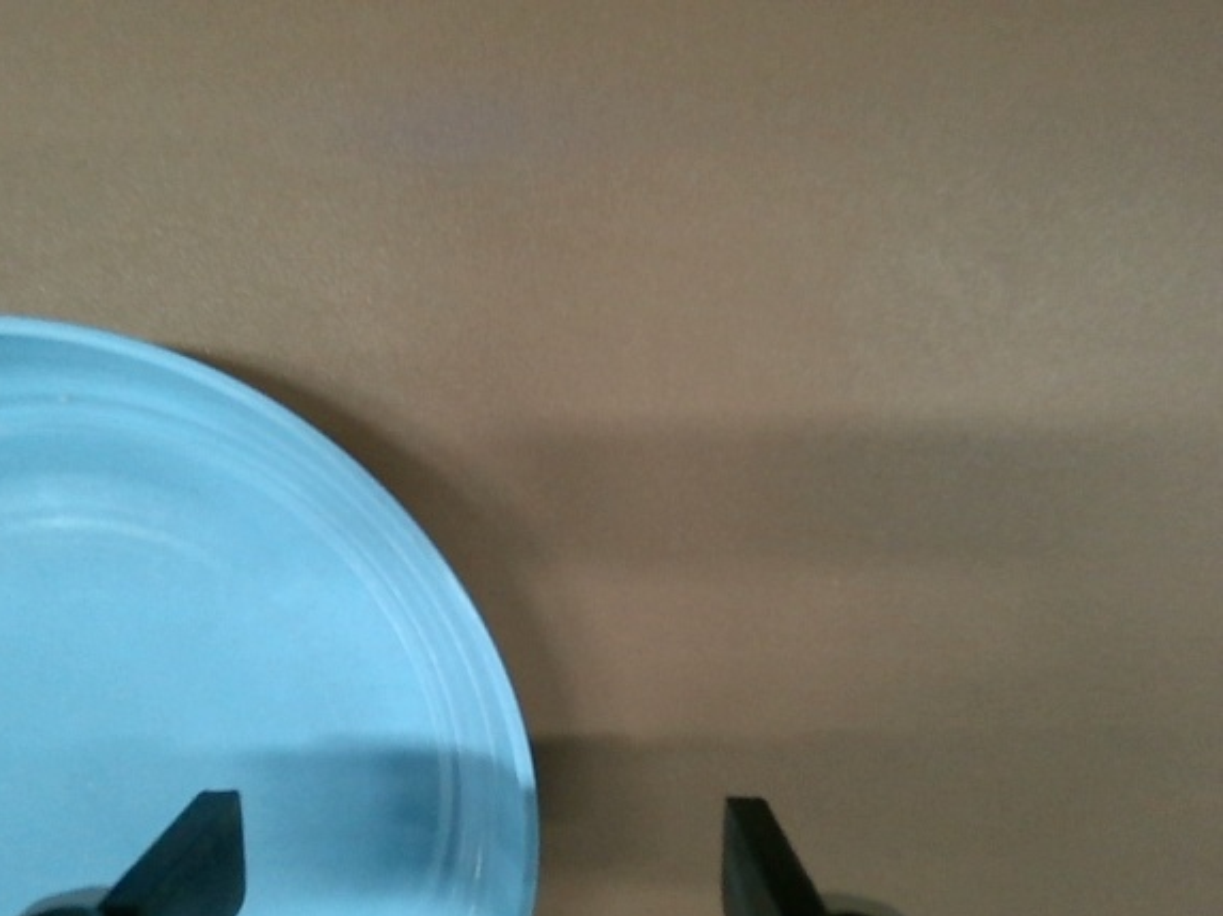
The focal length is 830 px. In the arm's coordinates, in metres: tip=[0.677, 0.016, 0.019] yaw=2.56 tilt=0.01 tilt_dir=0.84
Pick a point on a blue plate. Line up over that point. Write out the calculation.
Blue plate: at (139, 596)
Going straight down, the gripper lands at: (492, 805)
Error right in the image ≈ -0.074 m
Error up in the image ≈ 0.043 m
Image right, in the arm's axes = (cos(yaw), sin(yaw)) = (cos(2.56), sin(2.56)) = (-0.836, 0.549)
Image up, in the arm's axes = (-sin(yaw), cos(yaw)) = (-0.549, -0.836)
Move = error right × image right + error up × image up = -0.074 × (-0.836, 0.549) + 0.043 × (-0.549, -0.836) = (0.038, -0.077) m
Goal = tip + move = (0.677, 0.016) + (0.038, -0.077) = (0.715, -0.061) m
Distance to move = √(0.038² + (-0.077)²) = 0.086 m
Lined up before moving (within 0.02 m)? 0.086 ≥ 0.02, so no
